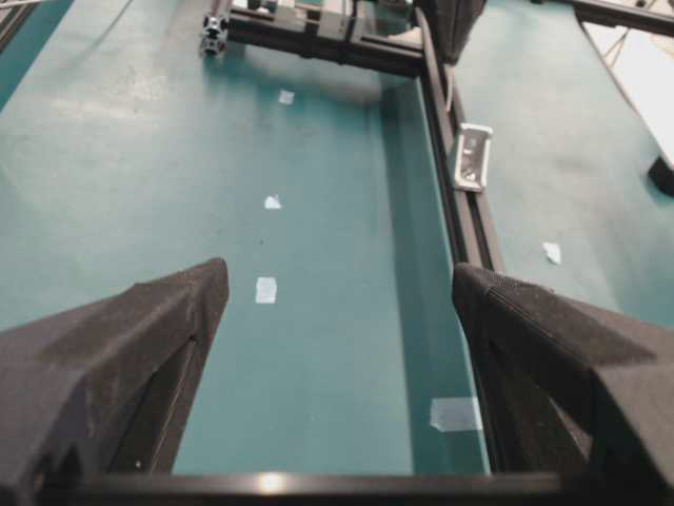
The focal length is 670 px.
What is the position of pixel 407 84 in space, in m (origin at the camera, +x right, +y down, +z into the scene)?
(0.066, -0.134, 0.545)

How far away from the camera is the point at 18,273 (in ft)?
1.07

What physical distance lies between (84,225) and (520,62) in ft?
1.45

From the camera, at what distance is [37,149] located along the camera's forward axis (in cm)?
39.6

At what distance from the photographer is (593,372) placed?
97 mm

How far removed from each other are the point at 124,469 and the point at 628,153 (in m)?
0.51

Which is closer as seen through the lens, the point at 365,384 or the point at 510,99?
the point at 365,384

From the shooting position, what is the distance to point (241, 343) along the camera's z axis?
32.1 centimetres

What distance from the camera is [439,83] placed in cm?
48.3

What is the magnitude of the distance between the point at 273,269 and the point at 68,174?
133 mm

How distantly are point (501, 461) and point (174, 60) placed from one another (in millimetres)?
371

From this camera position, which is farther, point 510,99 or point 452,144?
point 510,99

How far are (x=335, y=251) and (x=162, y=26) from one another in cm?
27.3

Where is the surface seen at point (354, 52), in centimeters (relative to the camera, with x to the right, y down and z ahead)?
(2.1, -15.0, 51.0)

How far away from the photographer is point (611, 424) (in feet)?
0.31

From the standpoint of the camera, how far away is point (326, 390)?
31.0 centimetres

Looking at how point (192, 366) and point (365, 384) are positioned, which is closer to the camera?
point (192, 366)

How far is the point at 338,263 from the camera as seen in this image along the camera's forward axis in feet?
1.23

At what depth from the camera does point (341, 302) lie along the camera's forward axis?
0.35m

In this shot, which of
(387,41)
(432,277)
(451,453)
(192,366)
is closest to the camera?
(192,366)

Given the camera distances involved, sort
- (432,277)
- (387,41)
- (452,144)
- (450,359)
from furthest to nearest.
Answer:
(387,41)
(452,144)
(432,277)
(450,359)

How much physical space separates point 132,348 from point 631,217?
44.2 cm

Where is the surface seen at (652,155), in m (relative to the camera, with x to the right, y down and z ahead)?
(0.265, -0.076, 0.544)
